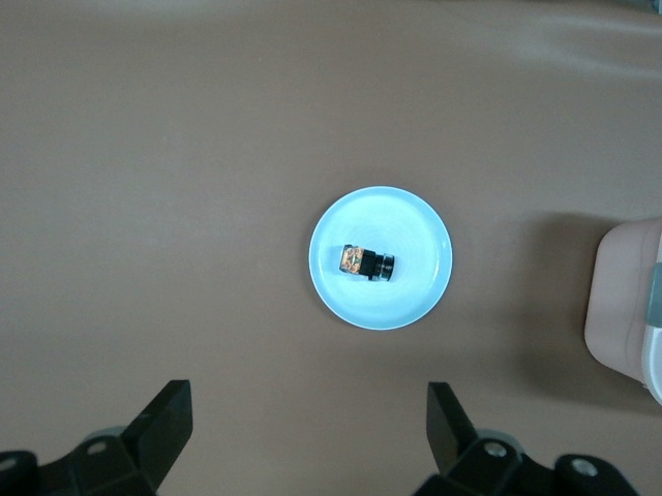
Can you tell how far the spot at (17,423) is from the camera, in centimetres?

Around 51.2 cm

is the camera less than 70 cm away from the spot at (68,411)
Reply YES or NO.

YES

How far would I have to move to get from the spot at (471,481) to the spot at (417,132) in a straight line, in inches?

Around 19.9 in

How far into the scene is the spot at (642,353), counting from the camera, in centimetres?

Around 41.1 cm

